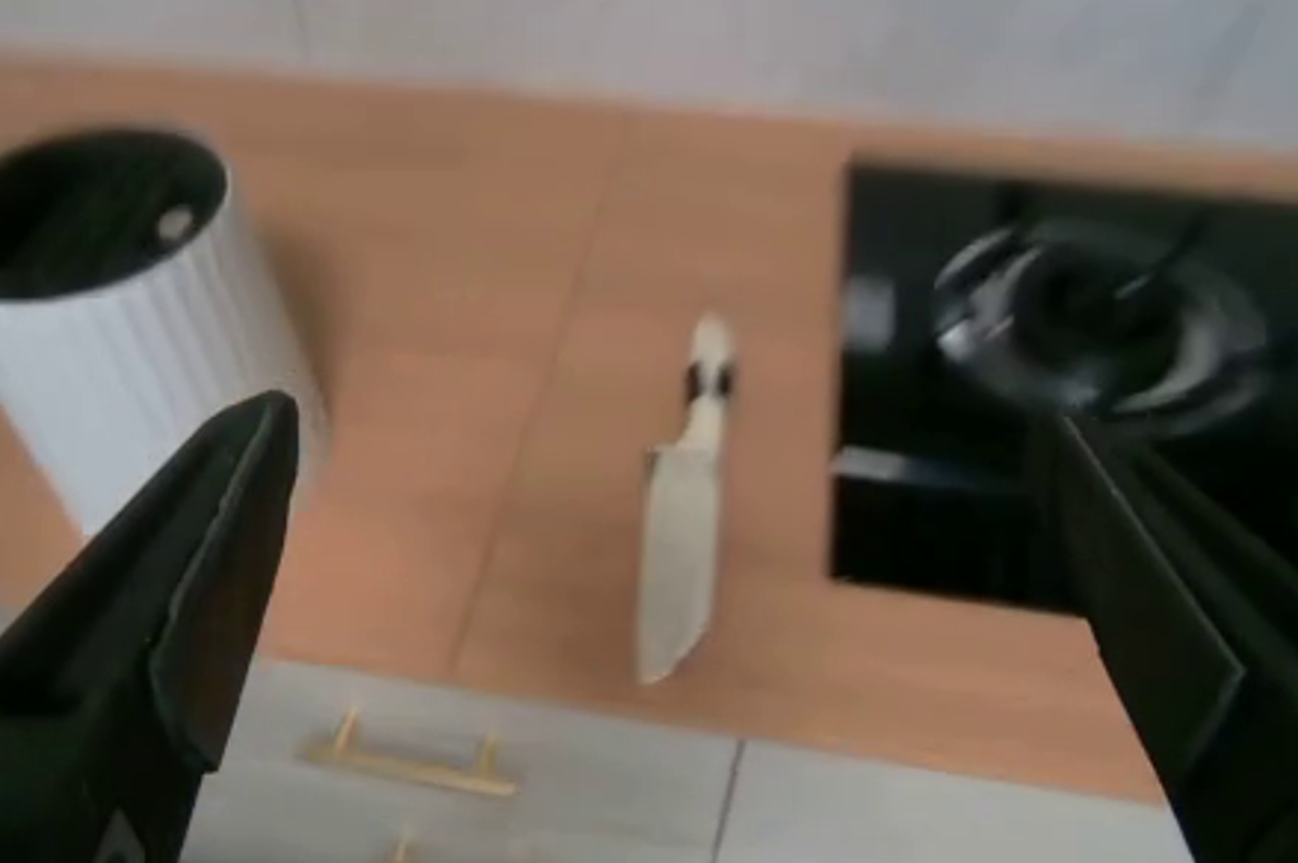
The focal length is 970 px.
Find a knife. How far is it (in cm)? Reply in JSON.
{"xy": [681, 506], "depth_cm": 53.8}
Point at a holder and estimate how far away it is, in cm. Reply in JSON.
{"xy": [125, 305], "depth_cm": 40.1}
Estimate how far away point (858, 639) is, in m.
0.495
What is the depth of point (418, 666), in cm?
49.2
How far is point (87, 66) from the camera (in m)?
0.895
